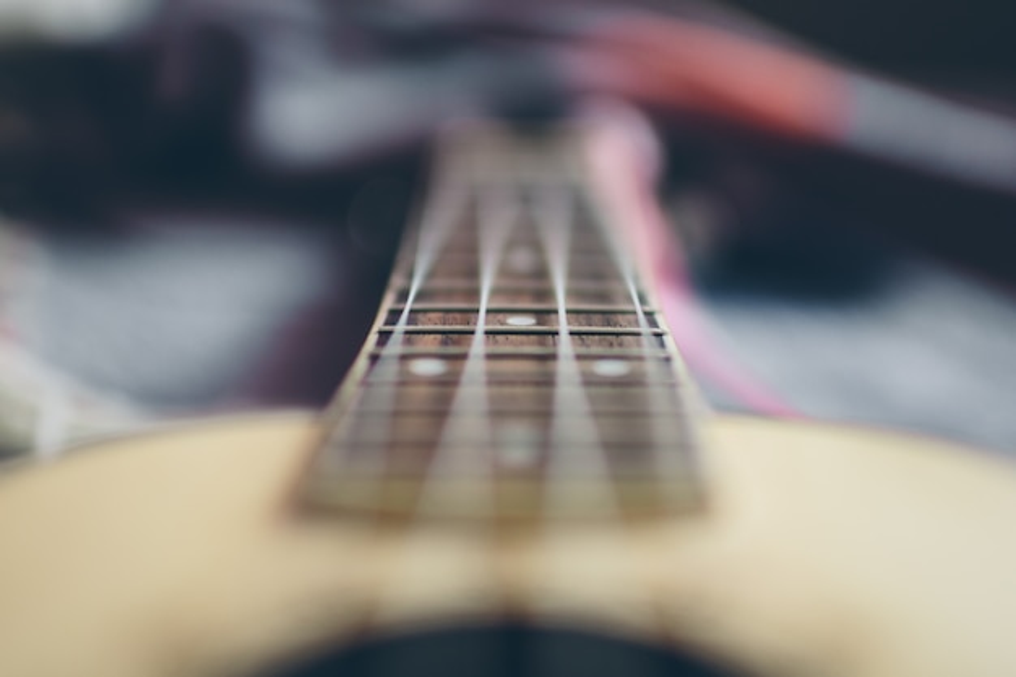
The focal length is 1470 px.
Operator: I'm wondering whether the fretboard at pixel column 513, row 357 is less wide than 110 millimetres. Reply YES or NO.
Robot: YES
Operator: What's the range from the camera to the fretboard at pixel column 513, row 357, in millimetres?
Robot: 219
